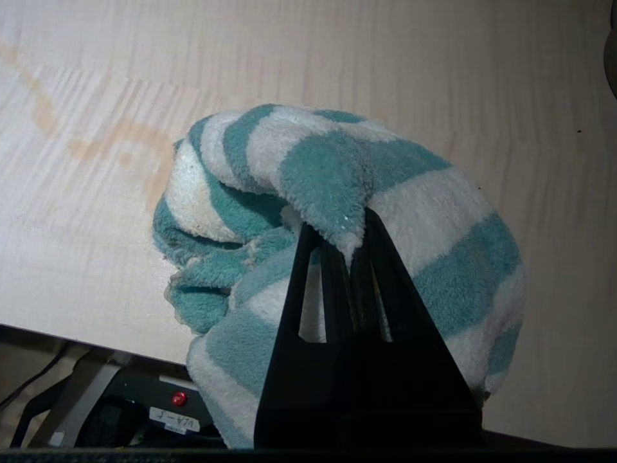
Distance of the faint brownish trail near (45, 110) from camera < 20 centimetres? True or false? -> False.
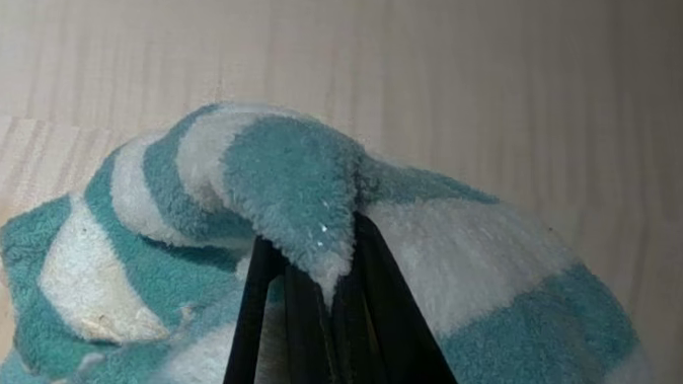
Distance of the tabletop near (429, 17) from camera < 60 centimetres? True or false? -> True.
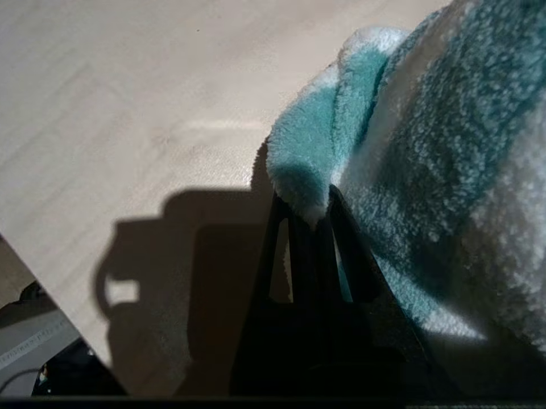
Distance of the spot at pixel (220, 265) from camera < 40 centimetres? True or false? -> True.
